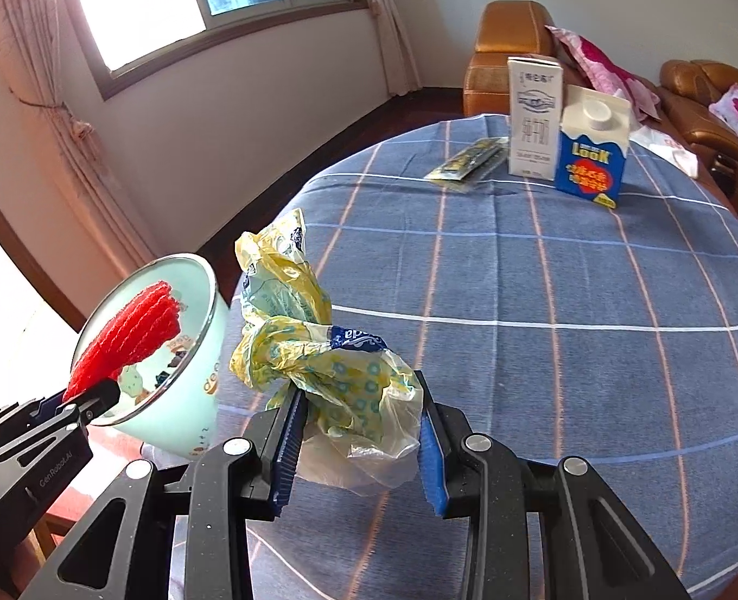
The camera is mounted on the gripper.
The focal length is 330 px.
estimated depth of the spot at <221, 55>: 40.7 in
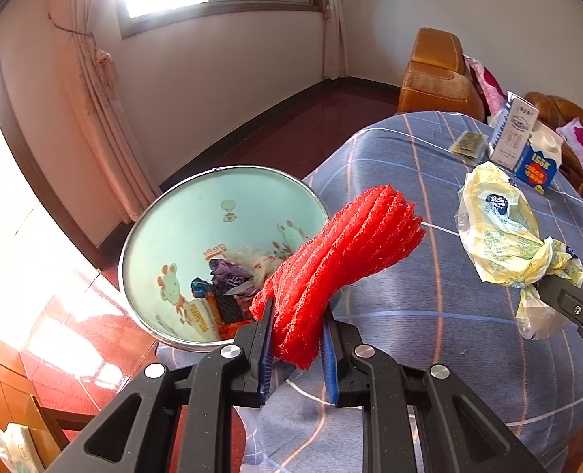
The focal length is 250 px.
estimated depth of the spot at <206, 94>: 44.5 in
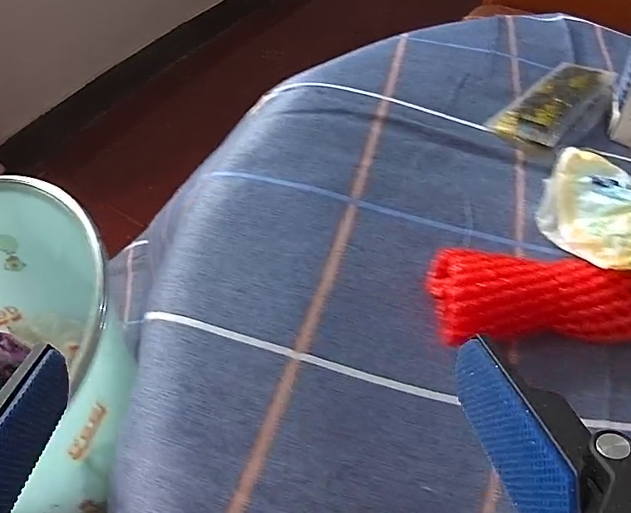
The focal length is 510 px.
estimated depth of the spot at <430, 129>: 12.0 in
